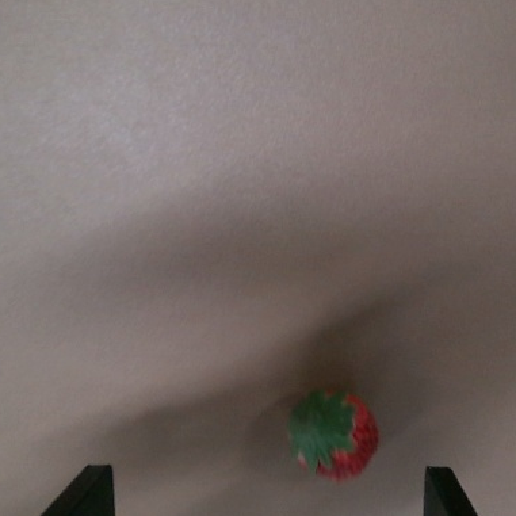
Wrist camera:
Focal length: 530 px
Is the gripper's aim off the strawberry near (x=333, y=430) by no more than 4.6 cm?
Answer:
yes
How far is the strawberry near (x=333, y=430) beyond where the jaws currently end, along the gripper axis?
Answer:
16 mm
